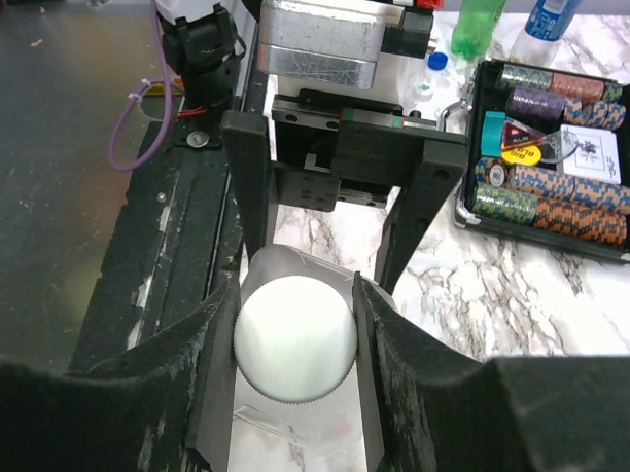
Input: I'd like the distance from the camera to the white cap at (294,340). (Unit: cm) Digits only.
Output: 12.5
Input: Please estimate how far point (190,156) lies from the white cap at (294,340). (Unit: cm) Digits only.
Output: 46.9
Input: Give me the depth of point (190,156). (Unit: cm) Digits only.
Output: 54.4
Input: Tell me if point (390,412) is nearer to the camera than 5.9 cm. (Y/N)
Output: N
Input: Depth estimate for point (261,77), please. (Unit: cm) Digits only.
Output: 63.4
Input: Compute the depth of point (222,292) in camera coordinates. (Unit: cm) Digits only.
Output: 12.9
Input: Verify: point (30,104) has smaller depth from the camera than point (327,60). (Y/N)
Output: N
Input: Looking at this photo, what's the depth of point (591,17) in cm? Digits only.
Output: 71.5
